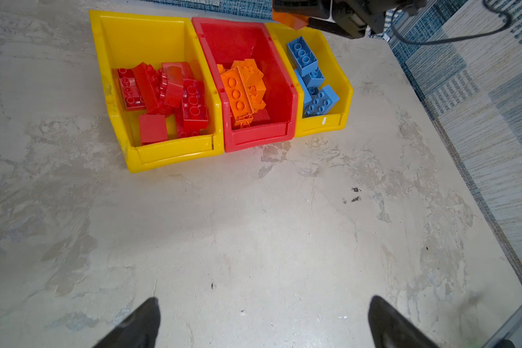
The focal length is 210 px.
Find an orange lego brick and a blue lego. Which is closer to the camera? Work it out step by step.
Orange lego brick: pixel (241, 106), depth ~ 32.0 cm
Blue lego: pixel (302, 56), depth ~ 37.9 cm
Compare the depths: 32.0 < 37.9
Closer to the camera: orange lego brick
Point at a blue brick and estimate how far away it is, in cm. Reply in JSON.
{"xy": [314, 78], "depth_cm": 38.7}
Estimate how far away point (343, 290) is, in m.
0.320
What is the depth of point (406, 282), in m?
0.363
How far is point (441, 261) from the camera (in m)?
0.408
